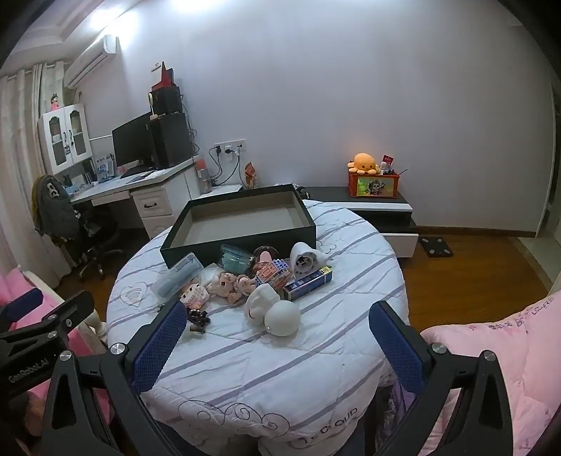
Operator: how far between pixel <441, 121> and pixel <416, 190>
Answer in m. Return JSON.
Robot: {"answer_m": 0.59}
Operator: I'd like to know the distance between pixel <376, 189> and pixel <305, 149>. Answer in m. Return JSON.
Robot: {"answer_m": 0.55}
Operator: Pixel <319, 123> is how far from the camera? Answer in m. Return JSON.
Robot: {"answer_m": 1.33}
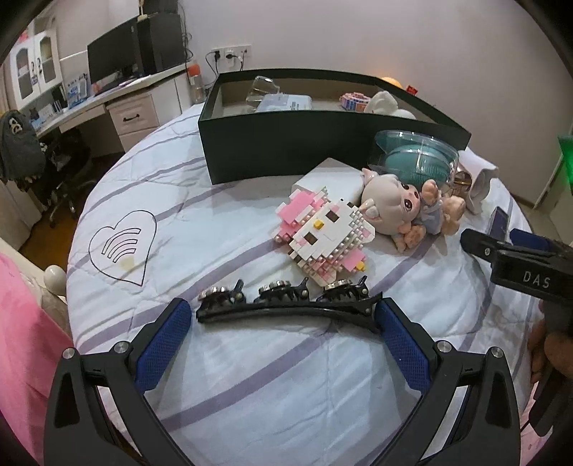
Operator: how far between pixel <257, 138> and pixel <398, 380>
Answer in m. Return JSON.
Robot: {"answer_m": 0.17}
Operator: I'd like to know the distance between pixel <157, 345> and pixel <130, 195>. Answer in m. Return JSON.
Robot: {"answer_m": 0.14}
Operator: Pixel <207, 127> is how far from the camera? Answer in m. Return JSON.
Robot: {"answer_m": 0.13}
